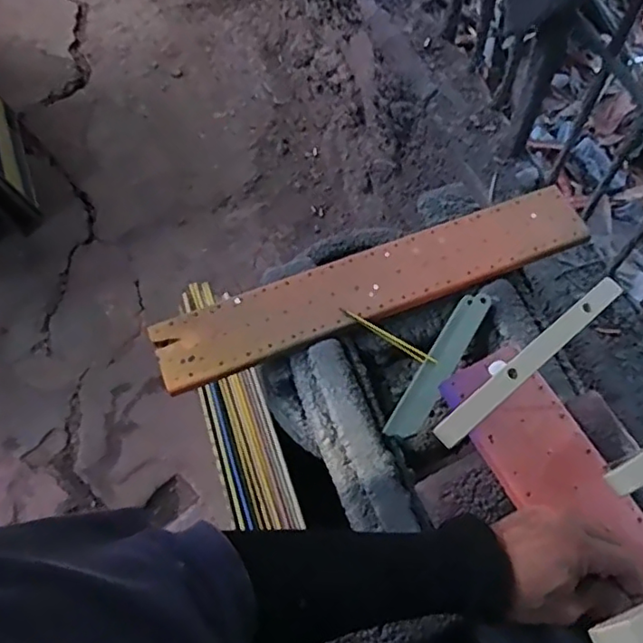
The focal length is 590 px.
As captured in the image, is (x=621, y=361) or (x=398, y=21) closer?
(x=621, y=361)

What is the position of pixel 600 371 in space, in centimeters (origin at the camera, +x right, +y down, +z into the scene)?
(51.4, 9.2, 109.2)

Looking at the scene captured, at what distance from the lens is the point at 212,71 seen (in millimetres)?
2122

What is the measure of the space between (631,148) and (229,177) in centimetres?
119.4

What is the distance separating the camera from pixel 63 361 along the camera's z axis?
1603 millimetres

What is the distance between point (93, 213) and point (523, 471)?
1.661 metres

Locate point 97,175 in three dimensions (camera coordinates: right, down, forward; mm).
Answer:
(-722, -471, 1914)

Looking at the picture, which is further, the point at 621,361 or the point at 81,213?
the point at 81,213

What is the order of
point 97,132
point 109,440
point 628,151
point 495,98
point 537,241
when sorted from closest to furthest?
point 537,241
point 495,98
point 109,440
point 628,151
point 97,132

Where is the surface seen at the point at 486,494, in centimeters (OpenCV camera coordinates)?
(14.4, 15.1, 51.7)

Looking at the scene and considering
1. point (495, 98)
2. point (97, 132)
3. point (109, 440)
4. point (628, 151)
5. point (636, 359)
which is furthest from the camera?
point (97, 132)

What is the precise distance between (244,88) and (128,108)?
1.330ft

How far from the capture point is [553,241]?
750 mm

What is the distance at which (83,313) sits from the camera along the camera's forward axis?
168.2 centimetres

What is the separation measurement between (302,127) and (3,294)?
3.443 ft

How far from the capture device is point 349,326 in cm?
70.9

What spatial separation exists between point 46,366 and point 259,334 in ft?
3.741

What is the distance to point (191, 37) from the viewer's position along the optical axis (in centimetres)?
214.8

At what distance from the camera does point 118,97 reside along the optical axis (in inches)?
81.55

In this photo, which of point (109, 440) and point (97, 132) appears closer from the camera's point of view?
point (109, 440)

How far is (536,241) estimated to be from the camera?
747 mm

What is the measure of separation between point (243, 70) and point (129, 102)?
41.5 centimetres

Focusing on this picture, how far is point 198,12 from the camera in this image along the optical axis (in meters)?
2.207
